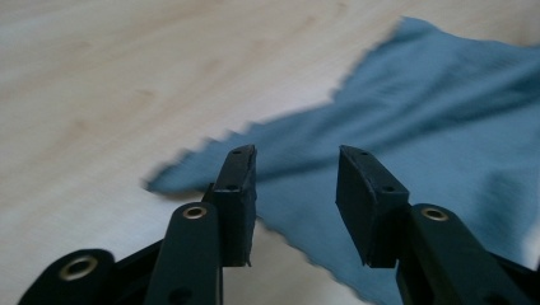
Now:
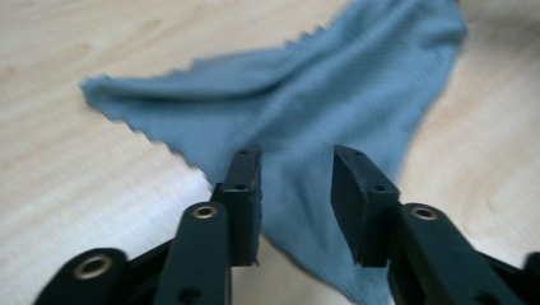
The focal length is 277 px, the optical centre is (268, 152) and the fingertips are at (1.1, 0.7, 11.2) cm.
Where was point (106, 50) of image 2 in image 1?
[170, 97]
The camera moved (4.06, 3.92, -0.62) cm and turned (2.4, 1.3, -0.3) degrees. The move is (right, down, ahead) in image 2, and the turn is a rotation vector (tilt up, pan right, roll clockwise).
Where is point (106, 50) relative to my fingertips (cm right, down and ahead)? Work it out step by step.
Match in image 1: (170, 97)
Lens distortion: small
With the camera's turn undone = (170, 97) rotated by (-2.4, -1.3, 0.3) degrees = (164, 108)
Parallax in x = 164 - 106 = 58 px
Pixels from centre = 164 - 268 = -104 px
Depth = (focal length * move right - pixels from centre * move ahead) / parallax = (277 * 4.06 - (-104) * (-0.62)) / 58 = (1124.62 - 64.48) / 58 = 1060.14 / 58 = 18.3 cm
Right of the camera ~ -10.9 cm
Down from the camera ~ -6.8 cm
From the fingertips = (right, down, depth) - fingertips = (-10.9, -6.8, 18.3) - (1.1, 0.7, 11.2) = (-12.0, -7.5, 7.1) cm
Between the fingers? no
